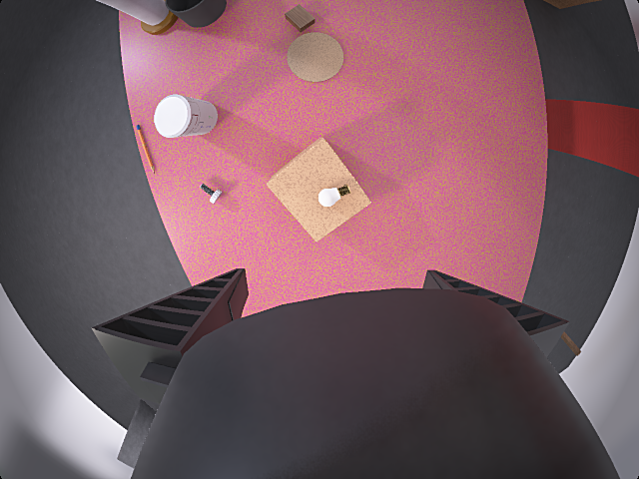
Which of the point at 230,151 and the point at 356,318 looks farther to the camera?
the point at 230,151

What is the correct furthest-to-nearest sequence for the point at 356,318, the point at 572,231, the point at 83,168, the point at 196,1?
the point at 572,231, the point at 83,168, the point at 196,1, the point at 356,318

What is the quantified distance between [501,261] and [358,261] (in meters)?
0.43

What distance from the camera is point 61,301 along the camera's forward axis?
137.1 centimetres

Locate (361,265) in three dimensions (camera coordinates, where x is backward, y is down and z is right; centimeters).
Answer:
(-54.1, 5.9, 9.4)

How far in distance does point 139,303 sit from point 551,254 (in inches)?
123.72

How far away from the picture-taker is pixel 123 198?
1.06 metres

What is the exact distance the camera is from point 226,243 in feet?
1.65

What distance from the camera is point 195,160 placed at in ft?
1.40

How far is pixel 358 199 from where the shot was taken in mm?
380

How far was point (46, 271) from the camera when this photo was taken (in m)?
1.23

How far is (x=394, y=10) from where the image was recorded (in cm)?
31.3

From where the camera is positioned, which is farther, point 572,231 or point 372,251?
point 572,231

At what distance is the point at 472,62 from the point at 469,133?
6.38 inches

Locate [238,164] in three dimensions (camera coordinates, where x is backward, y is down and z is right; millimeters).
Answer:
(-435, -142, -154)

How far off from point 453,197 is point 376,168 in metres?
0.19

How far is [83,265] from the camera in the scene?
1.22 meters

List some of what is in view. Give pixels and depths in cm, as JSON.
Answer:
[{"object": "bolt", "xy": [211, 193], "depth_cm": 43.7}, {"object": "can", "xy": [184, 116], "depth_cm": 28.4}, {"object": "box", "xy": [311, 183], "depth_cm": 36.6}, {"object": "block", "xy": [300, 18], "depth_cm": 30.6}, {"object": "bulb", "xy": [332, 195], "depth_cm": 35.1}, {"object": "coaster", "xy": [315, 57], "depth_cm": 35.5}]
